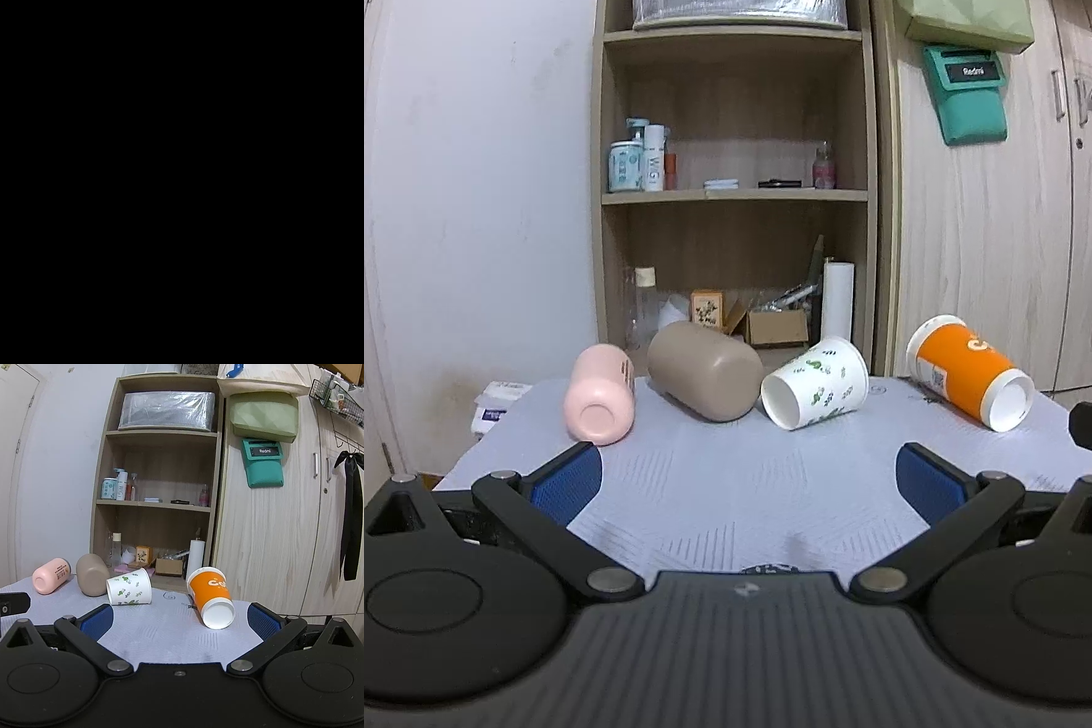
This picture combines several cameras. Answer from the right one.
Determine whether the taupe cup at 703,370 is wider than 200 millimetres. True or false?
false
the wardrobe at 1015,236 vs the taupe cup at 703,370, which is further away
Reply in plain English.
Of the wardrobe at 1015,236 and the taupe cup at 703,370, the one with the larger depth is the wardrobe.
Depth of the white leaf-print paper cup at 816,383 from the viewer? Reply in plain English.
Looking through the camera, the white leaf-print paper cup at 816,383 is about 385 millimetres away.
